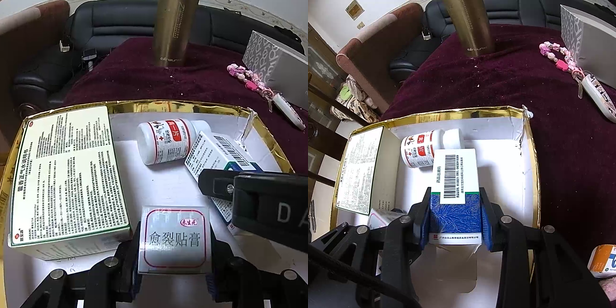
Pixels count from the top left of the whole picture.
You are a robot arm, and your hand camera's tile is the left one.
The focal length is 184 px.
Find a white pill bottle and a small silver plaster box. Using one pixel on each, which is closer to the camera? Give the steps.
White pill bottle: pixel (168, 140), depth ≈ 13.6 cm
Small silver plaster box: pixel (175, 239), depth ≈ 7.5 cm
Comparison: 7.5 < 13.6
Answer: small silver plaster box
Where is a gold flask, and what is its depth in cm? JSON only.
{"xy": [175, 23], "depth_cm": 21.5}
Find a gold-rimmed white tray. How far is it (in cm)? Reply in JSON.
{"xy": [276, 146], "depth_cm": 15.5}
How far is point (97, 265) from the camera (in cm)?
7.2
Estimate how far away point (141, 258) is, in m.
0.07
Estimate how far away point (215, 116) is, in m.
0.17
